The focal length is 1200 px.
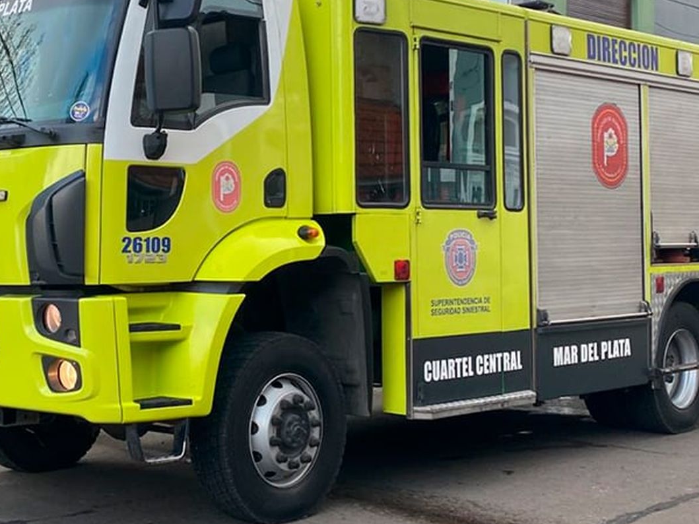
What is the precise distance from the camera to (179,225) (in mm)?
6225

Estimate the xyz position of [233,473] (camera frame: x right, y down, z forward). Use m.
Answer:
(-0.61, 1.11, 6.27)

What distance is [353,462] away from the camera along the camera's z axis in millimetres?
8543

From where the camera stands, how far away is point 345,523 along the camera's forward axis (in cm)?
673

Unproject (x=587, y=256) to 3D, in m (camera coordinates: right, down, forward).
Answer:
(1.71, -0.04, 8.65)

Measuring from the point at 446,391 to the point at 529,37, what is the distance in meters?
2.53

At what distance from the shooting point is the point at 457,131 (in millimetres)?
7681

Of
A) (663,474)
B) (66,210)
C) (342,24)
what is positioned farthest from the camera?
(663,474)

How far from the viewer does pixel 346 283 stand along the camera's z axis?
6995mm

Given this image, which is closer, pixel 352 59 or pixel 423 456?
pixel 352 59

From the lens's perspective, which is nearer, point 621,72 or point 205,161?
point 205,161

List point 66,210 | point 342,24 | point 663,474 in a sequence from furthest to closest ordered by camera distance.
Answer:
point 663,474
point 342,24
point 66,210

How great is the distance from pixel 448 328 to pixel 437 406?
1.61ft

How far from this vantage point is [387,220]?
710cm

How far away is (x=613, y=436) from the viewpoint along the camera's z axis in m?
9.71

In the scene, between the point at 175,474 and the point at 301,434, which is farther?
the point at 175,474

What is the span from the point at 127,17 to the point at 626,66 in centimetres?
436

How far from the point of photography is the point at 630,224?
9.01m

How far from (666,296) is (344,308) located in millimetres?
3440

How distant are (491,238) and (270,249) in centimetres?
192

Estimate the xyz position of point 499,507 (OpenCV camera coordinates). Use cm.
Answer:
(90, 146, 719)

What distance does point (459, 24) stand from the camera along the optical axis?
7.66 m

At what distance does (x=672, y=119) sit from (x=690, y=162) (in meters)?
0.42
